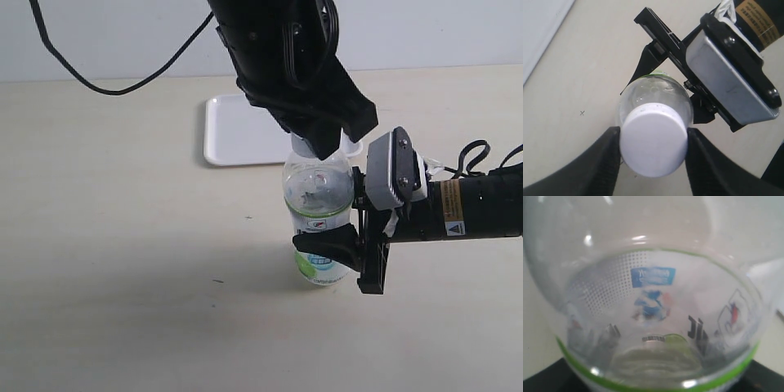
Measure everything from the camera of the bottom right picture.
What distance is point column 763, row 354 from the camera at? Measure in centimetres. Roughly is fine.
~22 centimetres
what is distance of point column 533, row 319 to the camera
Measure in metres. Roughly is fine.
~0.23 metres
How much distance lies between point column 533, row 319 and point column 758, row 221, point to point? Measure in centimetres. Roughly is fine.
~43 centimetres
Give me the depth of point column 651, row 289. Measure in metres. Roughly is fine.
~0.28 metres
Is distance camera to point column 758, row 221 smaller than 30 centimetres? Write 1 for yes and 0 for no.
0
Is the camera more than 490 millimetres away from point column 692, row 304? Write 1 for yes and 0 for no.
0
